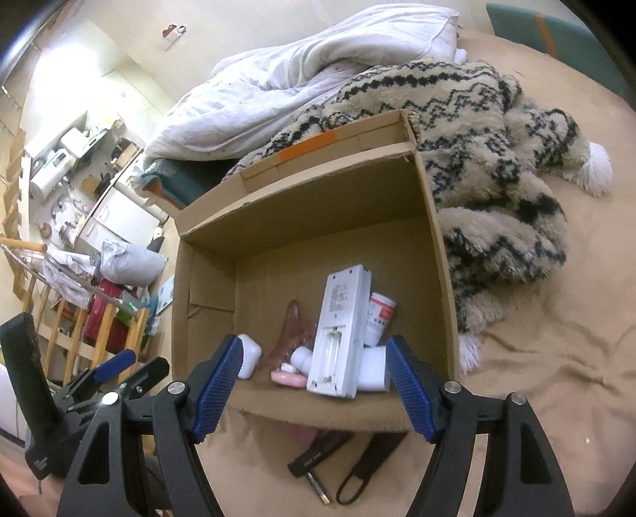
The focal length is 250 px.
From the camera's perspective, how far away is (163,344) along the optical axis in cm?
127.3

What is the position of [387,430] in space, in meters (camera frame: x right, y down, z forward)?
(0.043, 0.093, 0.122)

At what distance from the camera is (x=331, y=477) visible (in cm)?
18.8

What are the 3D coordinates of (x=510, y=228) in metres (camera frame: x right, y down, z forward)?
(0.171, -0.042, 0.162)

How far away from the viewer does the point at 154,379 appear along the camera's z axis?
152 mm

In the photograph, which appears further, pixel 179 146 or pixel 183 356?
pixel 179 146

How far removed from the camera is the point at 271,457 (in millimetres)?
226

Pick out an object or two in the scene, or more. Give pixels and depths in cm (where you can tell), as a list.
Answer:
- black strap (368, 469): 17.1 cm
- pencil (318, 487)
- patterned fuzzy blanket (497, 159): 16.8 cm
- open cardboard box (302, 222): 26.2 cm
- white remote (342, 330): 21.5 cm
- white bottle (374, 374): 20.0 cm

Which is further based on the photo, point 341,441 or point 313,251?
point 313,251

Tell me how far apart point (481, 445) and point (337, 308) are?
0.195 m

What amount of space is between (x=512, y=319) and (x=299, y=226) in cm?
24.8

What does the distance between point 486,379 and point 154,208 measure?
10.282ft

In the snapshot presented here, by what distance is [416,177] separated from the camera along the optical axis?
0.176 metres

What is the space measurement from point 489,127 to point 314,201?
238 millimetres

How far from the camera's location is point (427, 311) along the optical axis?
217 millimetres

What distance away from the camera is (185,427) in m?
0.058

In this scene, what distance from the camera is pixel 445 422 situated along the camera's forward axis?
6.0 centimetres

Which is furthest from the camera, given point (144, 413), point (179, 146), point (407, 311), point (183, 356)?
point (179, 146)
